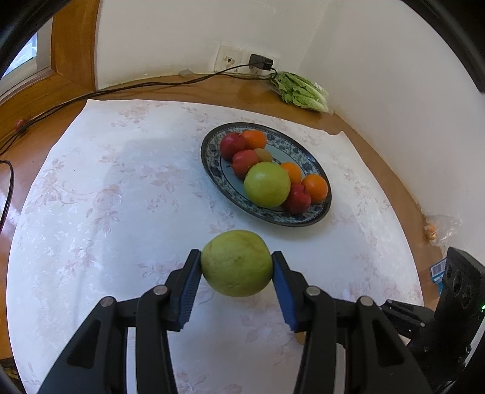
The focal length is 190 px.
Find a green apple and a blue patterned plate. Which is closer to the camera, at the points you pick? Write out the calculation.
Green apple: at (266, 182), depth ~ 17.0 cm
Blue patterned plate: at (283, 148), depth ~ 27.2 cm
Comparison: 17.0 < 27.2
Closer to the camera: green apple
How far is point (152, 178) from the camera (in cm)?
17.9
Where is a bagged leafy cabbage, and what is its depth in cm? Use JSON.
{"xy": [297, 91], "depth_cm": 44.0}
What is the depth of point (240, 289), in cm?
10.2
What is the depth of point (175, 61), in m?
0.35
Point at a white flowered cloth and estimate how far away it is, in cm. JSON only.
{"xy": [122, 198], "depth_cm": 15.6}
